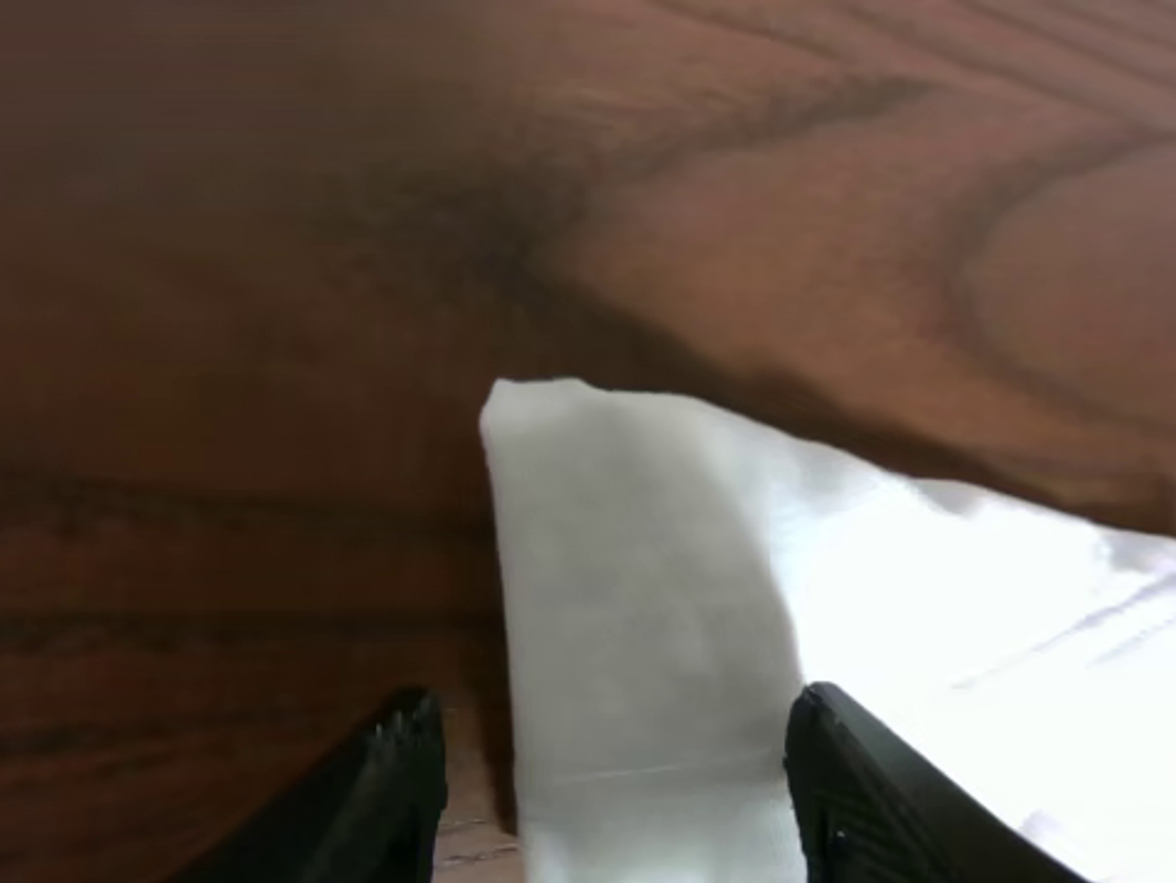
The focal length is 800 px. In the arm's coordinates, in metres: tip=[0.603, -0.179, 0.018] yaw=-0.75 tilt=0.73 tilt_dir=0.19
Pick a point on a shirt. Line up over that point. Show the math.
Shirt: at (638, 566)
Going straight down, the gripper lands at: (542, 694)
Gap right in the picture ≈ 0.015 m
Gap up in the picture ≈ 0.018 m
Picture right, in the arm's axes = (cos(yaw), sin(yaw)) = (cos(-0.75), sin(-0.75)) = (0.732, -0.682)
Picture up, in the arm's axes = (-sin(yaw), cos(yaw)) = (0.682, 0.732)
Move = gap right × picture right + gap up × picture up = 0.015 × (0.732, -0.682) + 0.018 × (0.682, 0.732) = (0.023, 0.003) m
Target = tip + move = (0.603, -0.179) + (0.023, 0.003) = (0.626, -0.176) m
Distance to move = √(0.023² + 0.003²) = 0.023 m
Lined up to begin with (within 0.02 m)? 0.023 ≥ 0.02, so no
